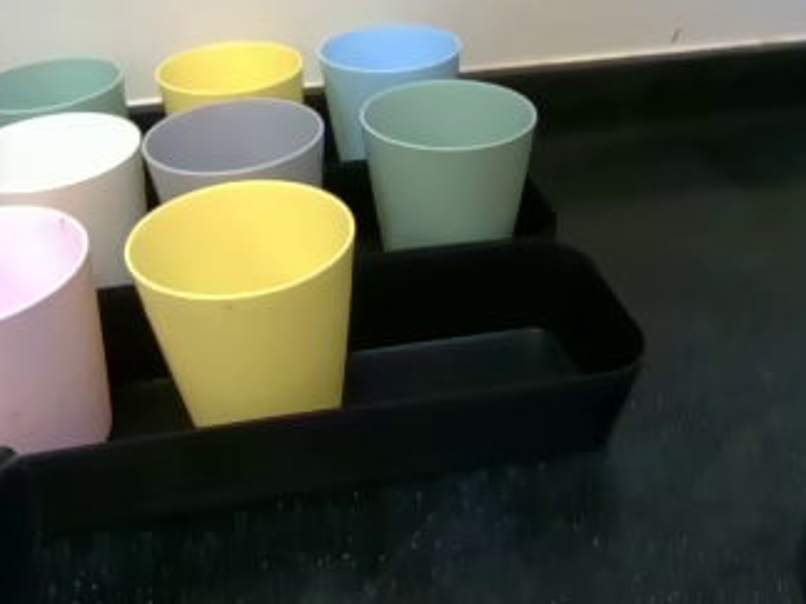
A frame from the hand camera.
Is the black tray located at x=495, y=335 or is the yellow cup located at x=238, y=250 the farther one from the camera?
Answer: Looks like the black tray.
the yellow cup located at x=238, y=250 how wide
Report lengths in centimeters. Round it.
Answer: Best guess: 6 cm.
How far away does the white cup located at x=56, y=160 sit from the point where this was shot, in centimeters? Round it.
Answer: Roughly 35 cm.
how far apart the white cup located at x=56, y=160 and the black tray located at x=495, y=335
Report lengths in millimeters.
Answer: Somewhere around 206 mm.
